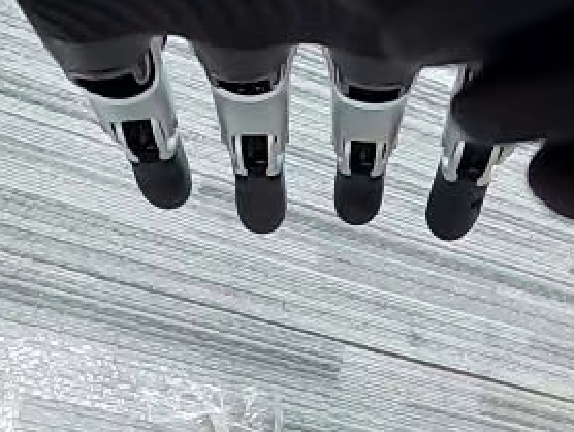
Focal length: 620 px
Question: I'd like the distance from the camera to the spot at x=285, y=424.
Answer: 58.6 cm.

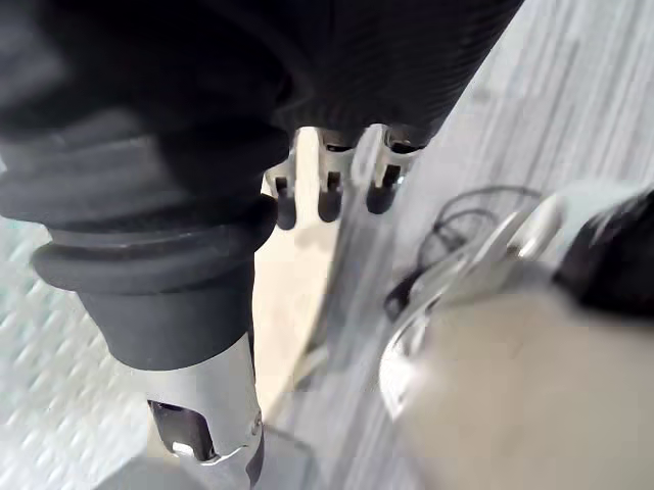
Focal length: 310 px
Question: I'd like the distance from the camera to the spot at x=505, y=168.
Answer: 56.5 cm.

